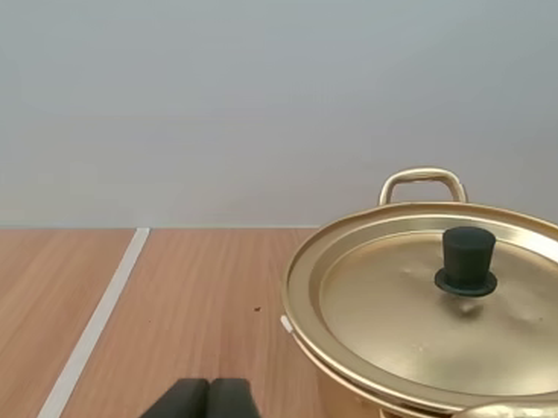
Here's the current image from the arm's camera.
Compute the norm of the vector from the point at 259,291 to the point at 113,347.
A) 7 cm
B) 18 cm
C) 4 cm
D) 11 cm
D

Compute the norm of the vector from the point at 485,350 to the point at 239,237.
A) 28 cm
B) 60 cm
A

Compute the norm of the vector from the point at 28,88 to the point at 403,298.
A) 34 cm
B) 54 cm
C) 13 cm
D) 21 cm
A

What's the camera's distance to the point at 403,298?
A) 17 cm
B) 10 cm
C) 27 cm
C

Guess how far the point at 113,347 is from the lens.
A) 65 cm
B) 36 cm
B

